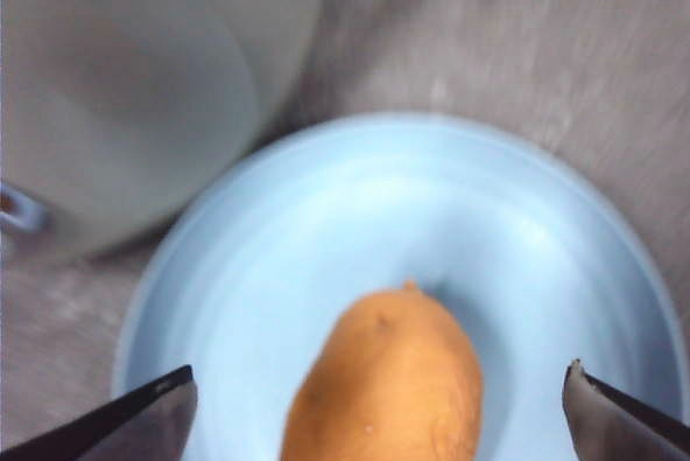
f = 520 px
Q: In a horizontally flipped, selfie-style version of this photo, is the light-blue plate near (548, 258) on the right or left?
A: left
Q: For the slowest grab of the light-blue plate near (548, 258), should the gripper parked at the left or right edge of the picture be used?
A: left
